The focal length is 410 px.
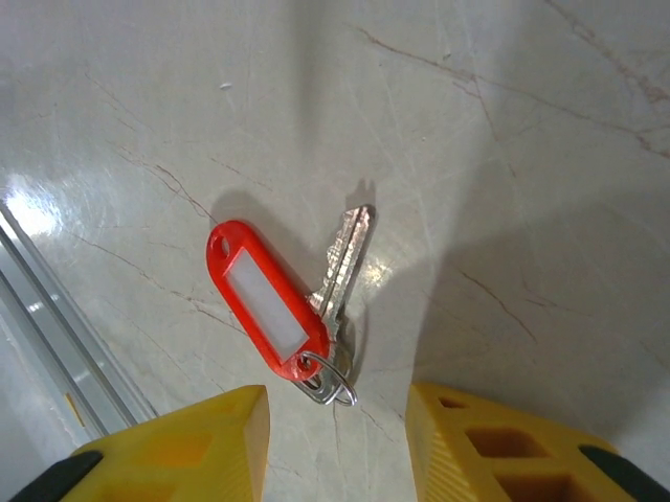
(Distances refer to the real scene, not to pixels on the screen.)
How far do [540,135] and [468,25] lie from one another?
23 millimetres

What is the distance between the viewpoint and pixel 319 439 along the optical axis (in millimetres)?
114

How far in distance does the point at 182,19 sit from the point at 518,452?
0.414 ft

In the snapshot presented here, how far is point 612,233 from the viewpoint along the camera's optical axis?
66 millimetres

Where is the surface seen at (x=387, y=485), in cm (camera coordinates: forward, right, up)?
(10.4, 1.5, -5.9)

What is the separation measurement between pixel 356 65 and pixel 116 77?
3.48 inches

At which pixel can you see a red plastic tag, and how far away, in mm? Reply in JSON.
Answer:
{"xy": [266, 296], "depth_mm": 112}

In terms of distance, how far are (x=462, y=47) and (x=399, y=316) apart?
5.4 cm

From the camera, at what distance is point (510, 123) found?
0.231ft

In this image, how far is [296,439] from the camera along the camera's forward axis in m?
0.12

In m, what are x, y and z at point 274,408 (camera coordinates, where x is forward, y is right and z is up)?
(0.122, -0.016, -0.046)

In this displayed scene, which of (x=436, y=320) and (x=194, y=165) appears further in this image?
(x=194, y=165)

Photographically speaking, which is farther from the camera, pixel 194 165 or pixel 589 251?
pixel 194 165

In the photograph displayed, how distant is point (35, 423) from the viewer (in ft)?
0.81

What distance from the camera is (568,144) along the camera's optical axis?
2.61 inches

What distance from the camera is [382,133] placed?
0.08 meters

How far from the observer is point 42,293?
0.20m

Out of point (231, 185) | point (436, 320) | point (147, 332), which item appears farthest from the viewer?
point (147, 332)
